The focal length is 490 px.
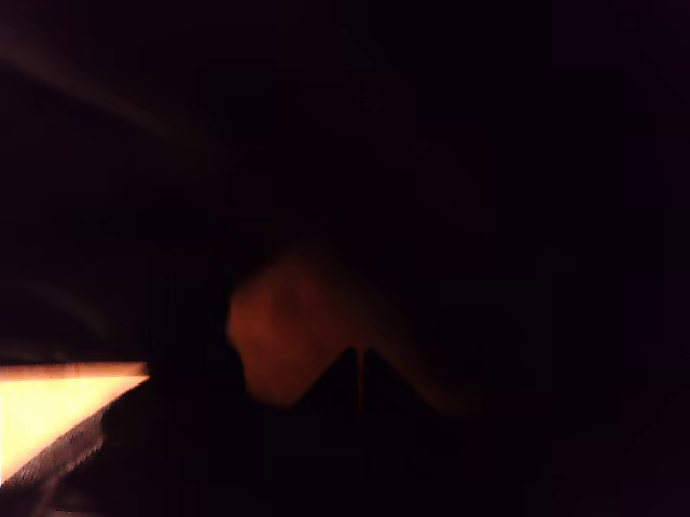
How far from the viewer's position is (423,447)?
8.2 centimetres
